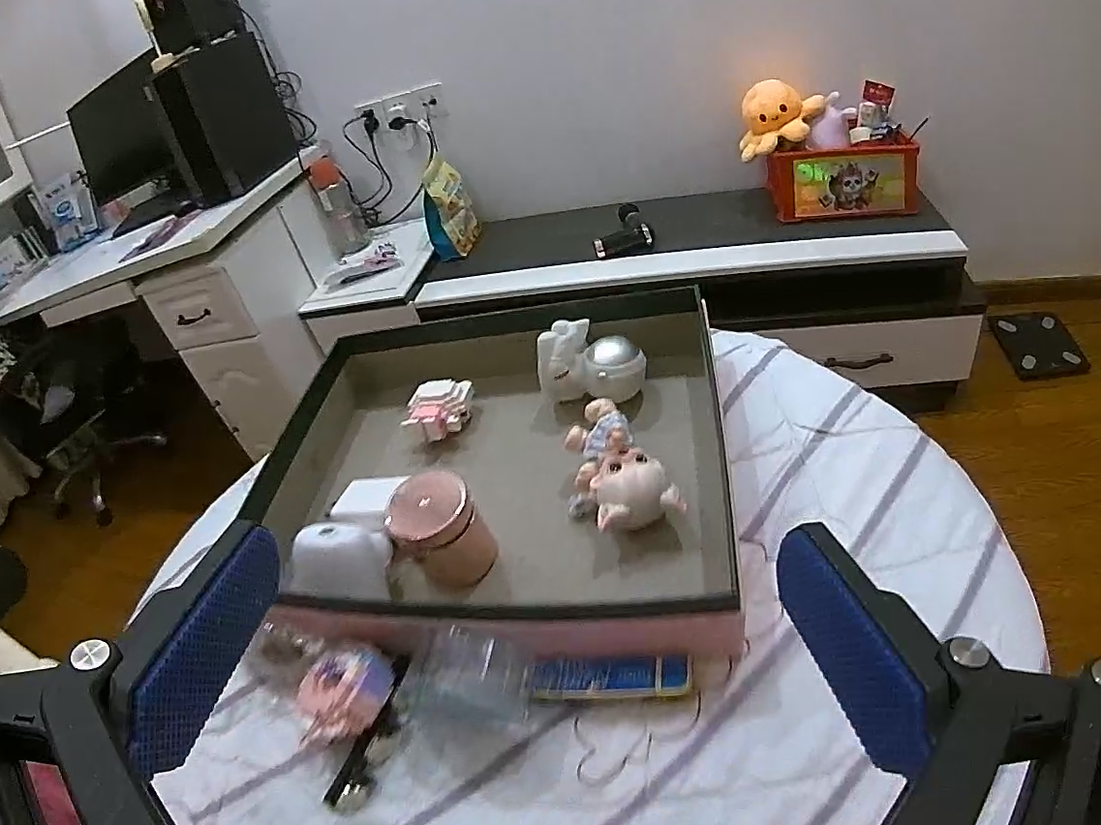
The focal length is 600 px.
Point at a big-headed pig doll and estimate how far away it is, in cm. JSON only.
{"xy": [627, 477], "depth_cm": 29.4}
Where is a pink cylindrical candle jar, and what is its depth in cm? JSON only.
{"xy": [438, 529], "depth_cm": 27.9}
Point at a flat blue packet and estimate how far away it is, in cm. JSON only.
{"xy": [612, 673], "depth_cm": 23.9}
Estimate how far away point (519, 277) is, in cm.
122.7
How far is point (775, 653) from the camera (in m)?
0.231
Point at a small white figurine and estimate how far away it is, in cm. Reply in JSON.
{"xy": [612, 365], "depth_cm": 36.8}
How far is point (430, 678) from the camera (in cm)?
21.5
